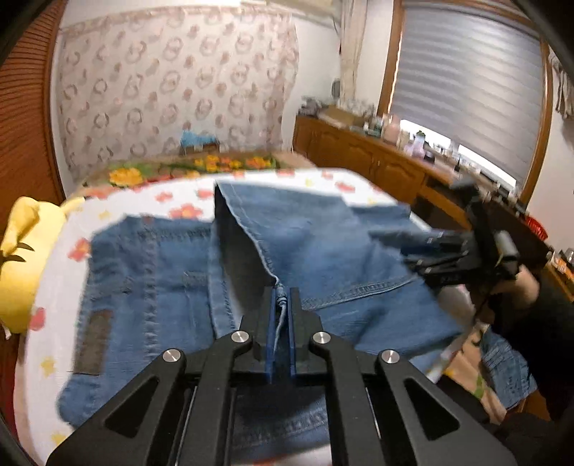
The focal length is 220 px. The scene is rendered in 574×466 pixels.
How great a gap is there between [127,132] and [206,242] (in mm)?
1910

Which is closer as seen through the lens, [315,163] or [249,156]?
[249,156]

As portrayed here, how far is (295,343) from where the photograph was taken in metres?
0.074

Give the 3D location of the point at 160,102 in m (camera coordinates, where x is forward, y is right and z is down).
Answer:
(1.375, -1.017, -1.150)

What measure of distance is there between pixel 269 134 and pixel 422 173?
1461 mm

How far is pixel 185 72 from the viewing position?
4.330 ft

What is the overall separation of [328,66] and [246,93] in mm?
978

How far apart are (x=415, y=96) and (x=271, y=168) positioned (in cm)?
147.1

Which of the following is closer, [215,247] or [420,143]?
[215,247]

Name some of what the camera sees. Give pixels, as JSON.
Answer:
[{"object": "pants", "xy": [323, 251]}]

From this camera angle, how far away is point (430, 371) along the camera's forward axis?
0.469 feet

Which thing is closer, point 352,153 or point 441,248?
point 441,248

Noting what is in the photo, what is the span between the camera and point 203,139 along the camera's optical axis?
1686mm

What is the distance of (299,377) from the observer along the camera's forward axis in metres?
0.062

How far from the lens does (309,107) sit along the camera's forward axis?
74.44 inches

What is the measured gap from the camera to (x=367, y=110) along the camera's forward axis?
1.605 meters

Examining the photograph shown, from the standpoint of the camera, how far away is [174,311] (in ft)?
0.525

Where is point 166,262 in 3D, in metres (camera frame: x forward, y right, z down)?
(0.187, -0.108, 0.021)
